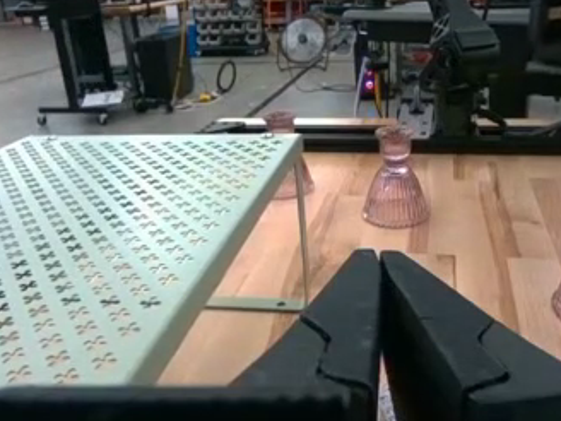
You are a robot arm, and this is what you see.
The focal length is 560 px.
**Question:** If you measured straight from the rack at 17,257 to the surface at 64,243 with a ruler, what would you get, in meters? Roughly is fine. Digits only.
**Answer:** 0.02

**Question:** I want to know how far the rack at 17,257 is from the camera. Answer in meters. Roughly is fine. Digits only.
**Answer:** 0.24

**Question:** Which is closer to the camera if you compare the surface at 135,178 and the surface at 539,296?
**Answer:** surface at 135,178

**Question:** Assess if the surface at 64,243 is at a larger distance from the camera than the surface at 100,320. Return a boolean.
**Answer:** true

